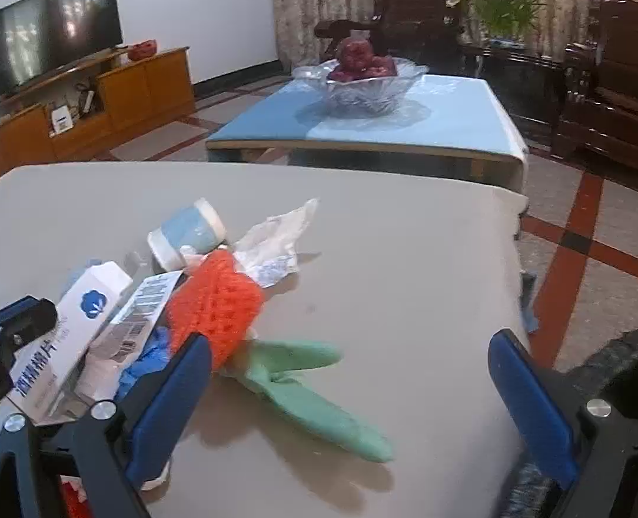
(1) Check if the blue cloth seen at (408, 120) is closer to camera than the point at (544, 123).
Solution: Yes
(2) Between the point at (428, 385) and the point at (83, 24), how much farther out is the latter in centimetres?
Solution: The point at (83, 24) is farther by 166.2 centimetres.
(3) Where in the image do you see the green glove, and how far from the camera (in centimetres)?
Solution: (308, 411), 16.6 centimetres
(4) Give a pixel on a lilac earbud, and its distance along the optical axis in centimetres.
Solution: This image doesn't seem to have a lilac earbud in it.
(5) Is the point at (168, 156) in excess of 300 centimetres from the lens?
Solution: No
